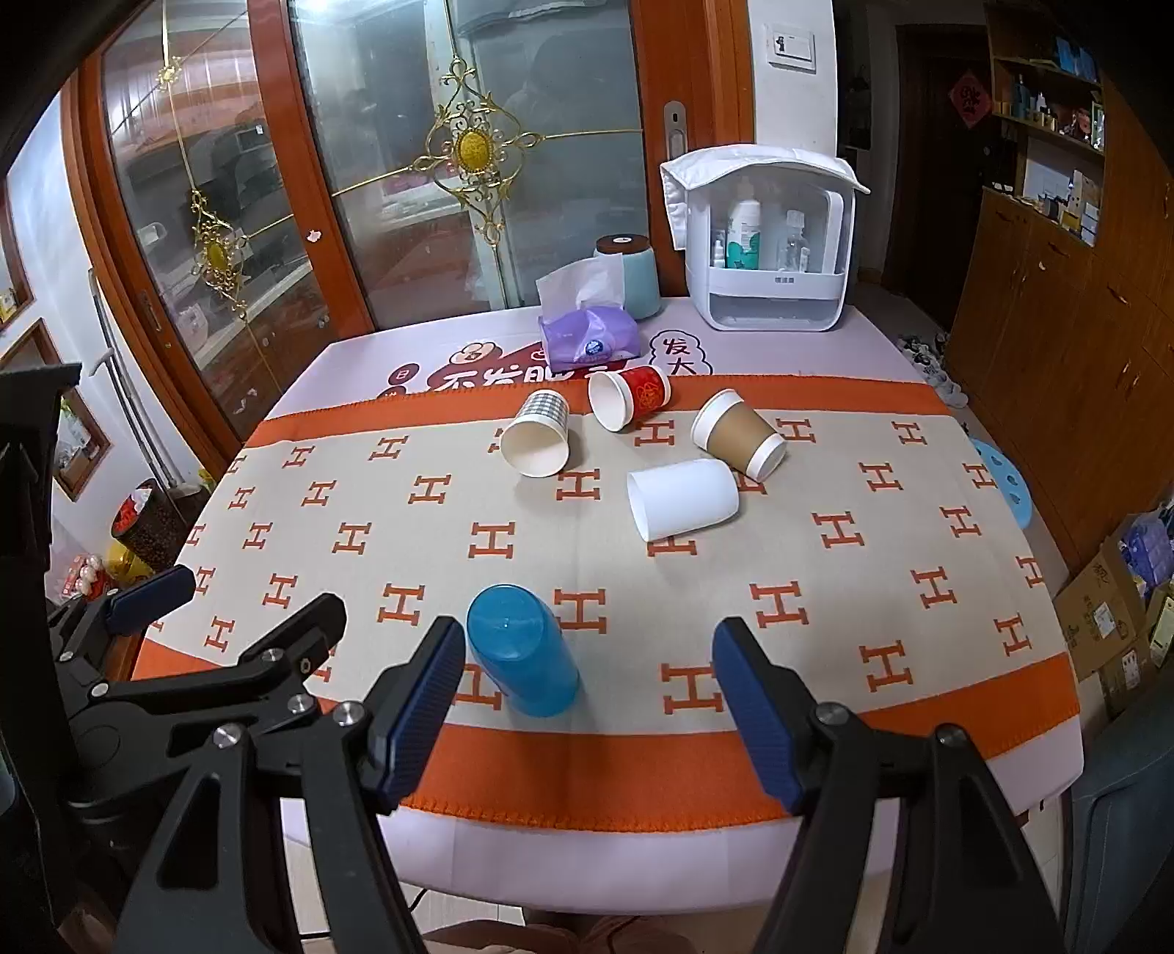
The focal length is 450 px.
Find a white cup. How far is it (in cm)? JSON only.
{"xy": [690, 494], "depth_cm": 38.9}
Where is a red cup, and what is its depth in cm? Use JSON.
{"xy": [621, 395], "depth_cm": 48.0}
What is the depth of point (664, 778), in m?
0.279
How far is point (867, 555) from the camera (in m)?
0.378
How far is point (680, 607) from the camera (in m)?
0.372
